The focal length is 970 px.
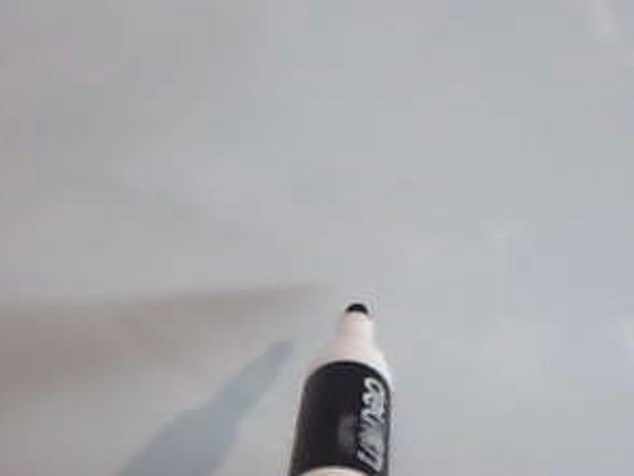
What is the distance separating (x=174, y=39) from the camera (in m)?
0.240

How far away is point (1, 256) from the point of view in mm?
237

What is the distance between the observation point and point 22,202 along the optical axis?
238 millimetres

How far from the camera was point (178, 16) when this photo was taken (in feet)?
0.788

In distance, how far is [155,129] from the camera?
0.237m

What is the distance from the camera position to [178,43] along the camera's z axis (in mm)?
239

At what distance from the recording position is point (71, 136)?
240 millimetres

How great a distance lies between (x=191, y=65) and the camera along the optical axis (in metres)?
0.239
